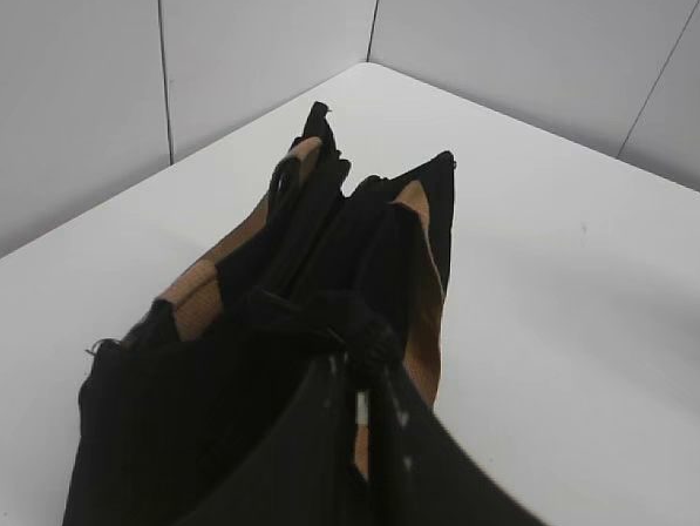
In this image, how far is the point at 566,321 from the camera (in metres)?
0.54

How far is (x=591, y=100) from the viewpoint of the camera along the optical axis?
786 mm

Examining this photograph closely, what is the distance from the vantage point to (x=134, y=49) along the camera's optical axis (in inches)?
19.85

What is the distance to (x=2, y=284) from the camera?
46.4 cm

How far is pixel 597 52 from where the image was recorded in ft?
2.45

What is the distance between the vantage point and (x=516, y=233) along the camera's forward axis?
629 mm

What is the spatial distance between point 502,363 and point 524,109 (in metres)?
0.48

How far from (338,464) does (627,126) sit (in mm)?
820

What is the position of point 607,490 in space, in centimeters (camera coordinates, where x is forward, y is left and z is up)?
(42.1, -18.4, -16.2)

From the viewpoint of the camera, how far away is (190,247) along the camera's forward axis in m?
0.53

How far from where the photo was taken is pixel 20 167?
0.47m

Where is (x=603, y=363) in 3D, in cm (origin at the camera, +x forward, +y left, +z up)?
(51.1, -22.1, -8.7)

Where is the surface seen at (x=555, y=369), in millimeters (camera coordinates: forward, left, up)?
(496, -174, -90)

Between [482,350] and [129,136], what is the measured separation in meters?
0.38

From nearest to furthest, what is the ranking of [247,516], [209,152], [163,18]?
[247,516], [163,18], [209,152]

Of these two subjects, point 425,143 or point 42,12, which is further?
point 425,143

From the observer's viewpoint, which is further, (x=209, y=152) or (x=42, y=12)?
(x=209, y=152)

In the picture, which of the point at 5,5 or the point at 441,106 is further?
the point at 441,106

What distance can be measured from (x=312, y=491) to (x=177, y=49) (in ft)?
1.81

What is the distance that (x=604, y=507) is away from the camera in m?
0.41

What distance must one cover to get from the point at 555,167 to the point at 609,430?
390 mm

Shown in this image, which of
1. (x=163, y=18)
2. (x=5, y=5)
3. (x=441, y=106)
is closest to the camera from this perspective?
(x=5, y=5)

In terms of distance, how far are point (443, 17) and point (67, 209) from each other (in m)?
0.57
